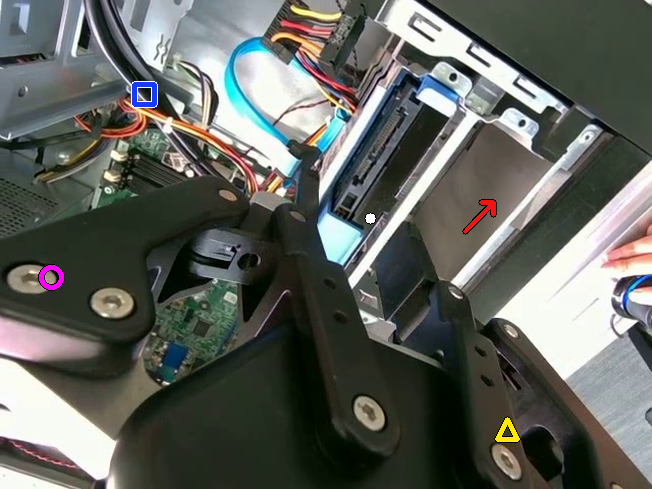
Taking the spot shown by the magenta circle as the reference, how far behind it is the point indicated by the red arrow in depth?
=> 171 mm.
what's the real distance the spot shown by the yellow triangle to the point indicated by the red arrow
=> approx 181 mm
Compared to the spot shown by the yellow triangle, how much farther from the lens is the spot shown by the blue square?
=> 150 mm farther.
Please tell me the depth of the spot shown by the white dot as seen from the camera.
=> About 199 mm.
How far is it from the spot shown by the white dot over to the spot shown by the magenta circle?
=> roughly 151 mm
